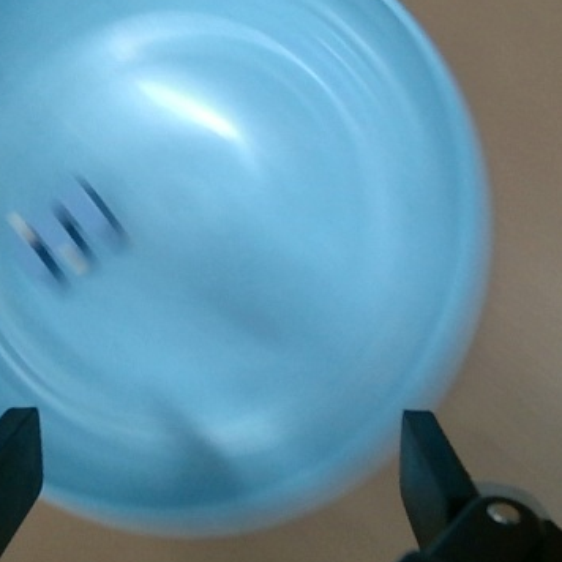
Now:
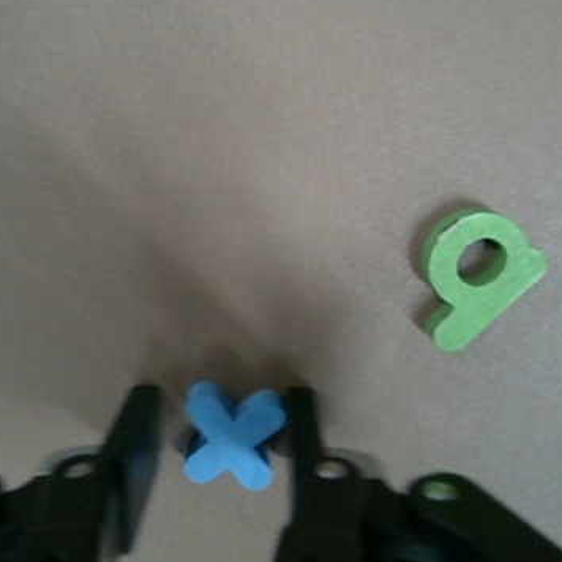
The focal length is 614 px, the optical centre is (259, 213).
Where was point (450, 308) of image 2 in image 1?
out of view
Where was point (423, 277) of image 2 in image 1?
out of view
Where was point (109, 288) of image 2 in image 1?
out of view
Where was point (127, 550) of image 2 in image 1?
on the gripper
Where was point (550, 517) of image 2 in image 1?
out of view
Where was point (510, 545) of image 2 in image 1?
on the gripper
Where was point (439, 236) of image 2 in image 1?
out of view
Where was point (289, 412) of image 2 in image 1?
on the gripper
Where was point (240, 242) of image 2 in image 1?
out of view
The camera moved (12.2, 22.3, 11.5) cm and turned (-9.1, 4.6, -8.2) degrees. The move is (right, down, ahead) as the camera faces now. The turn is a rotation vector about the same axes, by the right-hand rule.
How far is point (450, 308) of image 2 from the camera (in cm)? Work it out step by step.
In image 1: out of view, so can't triangulate
Estimated depth ≈ 14.4 cm
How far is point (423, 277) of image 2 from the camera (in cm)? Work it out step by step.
In image 1: out of view, so can't triangulate
Estimated depth ≈ 14.8 cm
